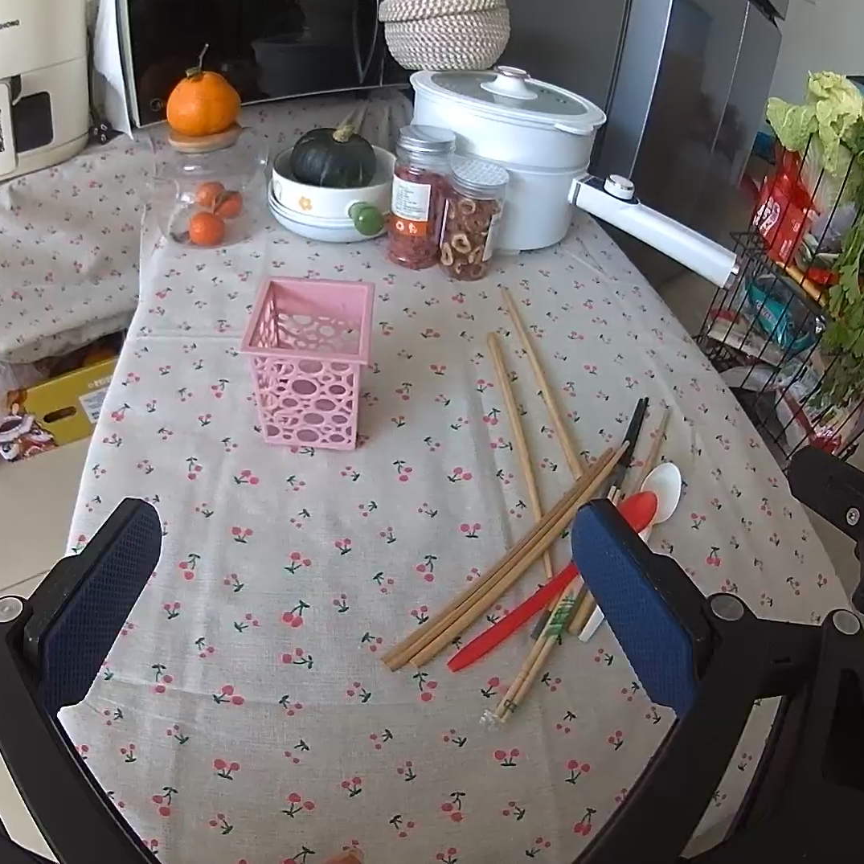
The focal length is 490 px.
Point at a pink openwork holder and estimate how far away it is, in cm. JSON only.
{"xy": [324, 379], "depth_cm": 30.6}
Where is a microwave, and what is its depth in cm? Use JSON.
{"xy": [279, 6], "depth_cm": 52.4}
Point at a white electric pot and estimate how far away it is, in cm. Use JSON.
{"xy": [520, 121], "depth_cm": 43.6}
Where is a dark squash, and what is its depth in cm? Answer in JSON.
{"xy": [333, 158], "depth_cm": 51.7}
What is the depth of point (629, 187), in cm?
47.1
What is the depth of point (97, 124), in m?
0.570
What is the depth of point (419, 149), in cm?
44.2
